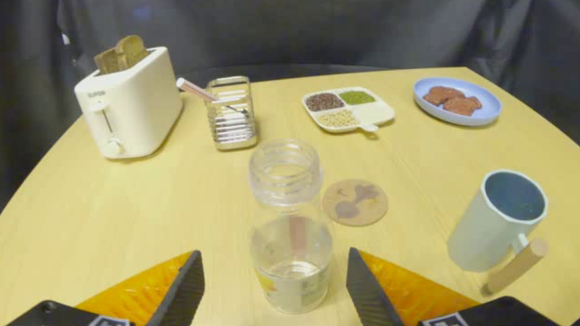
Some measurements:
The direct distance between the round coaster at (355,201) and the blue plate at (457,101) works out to 37.4 cm.
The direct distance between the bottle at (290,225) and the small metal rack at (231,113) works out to 31.7 cm.
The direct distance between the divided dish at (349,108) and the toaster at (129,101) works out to 36.7 cm.
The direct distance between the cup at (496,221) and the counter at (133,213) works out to 41.4 cm.
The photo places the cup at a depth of 19.9 cm.
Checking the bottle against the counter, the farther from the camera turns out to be the counter.
